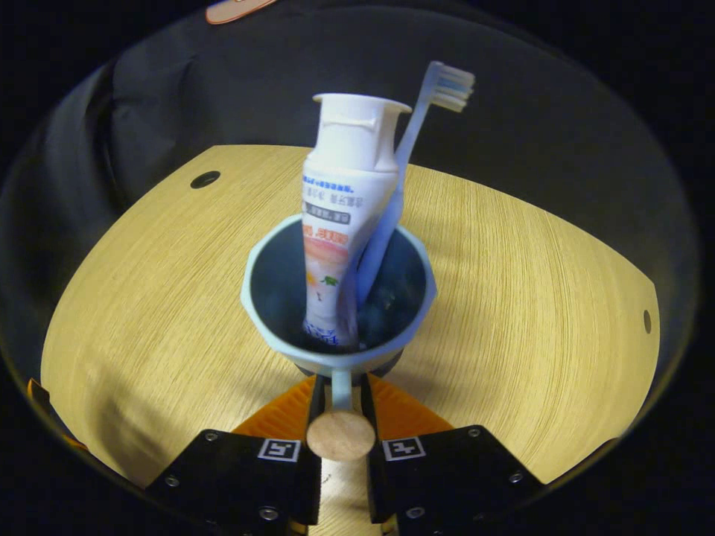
How far is the round wooden knob @ (340, 435) from me, looking through this camera? Roughly is fine. approx. 6 cm
Which is at a greater distance from the camera, the spot at pixel (251, 378) or the spot at pixel (520, 263)? the spot at pixel (520, 263)
At what distance from the camera does the spot at pixel (500, 264) appear? Roughly is fine. approx. 26 cm
Which one is closer to the lens, the spot at pixel (420, 199) or the spot at pixel (204, 164), in this image? the spot at pixel (420, 199)
Give me the depth of the spot at pixel (202, 336). Roughly is fine. approx. 20 cm
The spot at pixel (168, 408) — depth? Roughly is fine. approx. 14 cm
Not the pixel distance, the real one: how far is the spot at pixel (202, 336) from the round wooden knob @ (340, 435)? Roughly is fine. approx. 20 cm
